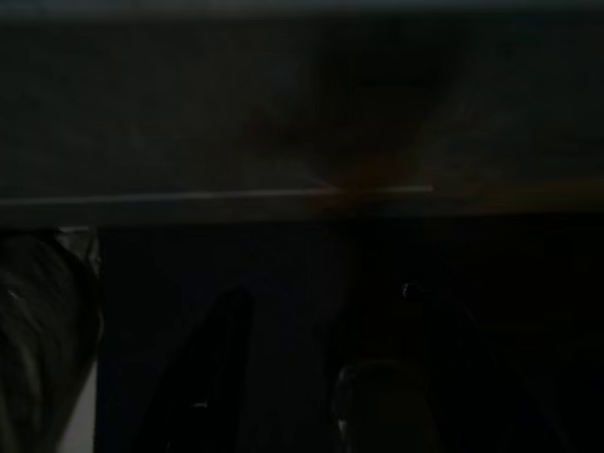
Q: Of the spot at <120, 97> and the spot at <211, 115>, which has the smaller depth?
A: The spot at <120, 97>
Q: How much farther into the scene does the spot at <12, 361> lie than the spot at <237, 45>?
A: 386 millimeters
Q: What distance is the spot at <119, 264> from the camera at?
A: 667 millimeters
